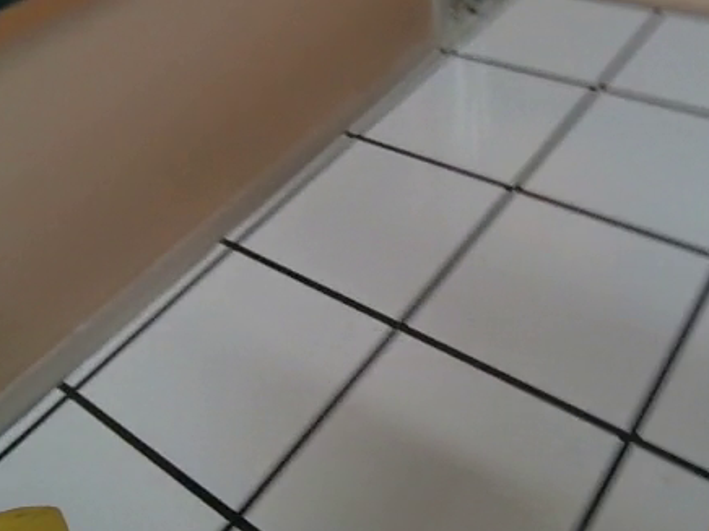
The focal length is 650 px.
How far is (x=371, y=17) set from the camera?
0.458 meters

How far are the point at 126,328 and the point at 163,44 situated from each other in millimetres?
150

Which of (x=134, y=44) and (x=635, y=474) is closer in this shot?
(x=635, y=474)

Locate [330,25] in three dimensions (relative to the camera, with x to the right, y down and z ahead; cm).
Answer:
(-1.5, -15.6, 43.1)

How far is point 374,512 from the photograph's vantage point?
8.45 inches

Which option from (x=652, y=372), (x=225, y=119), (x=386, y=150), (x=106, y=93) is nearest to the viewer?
(x=652, y=372)

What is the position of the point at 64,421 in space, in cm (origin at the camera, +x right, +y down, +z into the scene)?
(-11.9, 6.4, 26.3)

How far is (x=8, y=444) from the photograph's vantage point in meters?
0.258

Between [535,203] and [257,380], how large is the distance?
0.511ft

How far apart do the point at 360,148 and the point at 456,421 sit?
18.2cm

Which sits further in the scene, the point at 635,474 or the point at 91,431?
the point at 91,431

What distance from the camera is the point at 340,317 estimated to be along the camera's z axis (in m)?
0.279

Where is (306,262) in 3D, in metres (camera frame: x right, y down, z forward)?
(-0.022, -0.001, 0.306)

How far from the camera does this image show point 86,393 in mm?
270

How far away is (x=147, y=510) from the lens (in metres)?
0.228

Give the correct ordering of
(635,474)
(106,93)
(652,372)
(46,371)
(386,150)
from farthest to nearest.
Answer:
(386,150), (106,93), (46,371), (652,372), (635,474)

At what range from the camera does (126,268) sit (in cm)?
35.6

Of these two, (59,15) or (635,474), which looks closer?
(635,474)

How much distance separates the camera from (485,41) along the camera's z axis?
0.426m

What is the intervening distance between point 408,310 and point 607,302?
82mm

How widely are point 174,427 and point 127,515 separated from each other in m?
0.037

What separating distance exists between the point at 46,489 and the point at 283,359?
102 millimetres

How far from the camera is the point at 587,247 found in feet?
0.934
